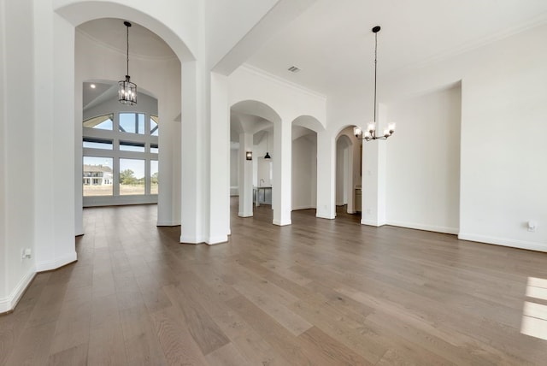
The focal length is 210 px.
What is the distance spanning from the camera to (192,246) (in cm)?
360

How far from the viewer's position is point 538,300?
2.02m

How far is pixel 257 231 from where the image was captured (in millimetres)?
4793

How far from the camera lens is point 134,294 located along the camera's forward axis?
205 cm

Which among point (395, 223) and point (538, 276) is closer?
point (538, 276)

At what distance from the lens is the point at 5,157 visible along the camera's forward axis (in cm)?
190

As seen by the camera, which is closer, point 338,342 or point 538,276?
point 338,342

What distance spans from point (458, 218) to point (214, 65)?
5834 millimetres

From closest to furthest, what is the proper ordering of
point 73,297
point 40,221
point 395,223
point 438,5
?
point 73,297 < point 40,221 < point 438,5 < point 395,223

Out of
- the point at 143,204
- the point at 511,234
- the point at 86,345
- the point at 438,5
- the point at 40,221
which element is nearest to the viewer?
the point at 86,345

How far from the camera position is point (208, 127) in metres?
3.74

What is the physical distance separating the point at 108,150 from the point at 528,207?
13098 millimetres

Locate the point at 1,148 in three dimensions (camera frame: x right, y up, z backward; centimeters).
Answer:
(-235, 30, -182)

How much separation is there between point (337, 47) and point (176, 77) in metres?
3.77

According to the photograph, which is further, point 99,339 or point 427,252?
point 427,252

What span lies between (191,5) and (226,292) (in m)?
4.31

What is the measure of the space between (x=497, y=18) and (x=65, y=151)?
21.8ft

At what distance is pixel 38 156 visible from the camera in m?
2.50

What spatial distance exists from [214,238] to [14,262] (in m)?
2.24

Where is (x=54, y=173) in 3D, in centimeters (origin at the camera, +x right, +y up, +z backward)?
(-273, 12, -262)

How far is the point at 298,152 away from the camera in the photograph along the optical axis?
29.5 feet

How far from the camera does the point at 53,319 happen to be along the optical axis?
166cm

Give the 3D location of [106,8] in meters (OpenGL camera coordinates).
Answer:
(-2.17, 2.27, -2.74)
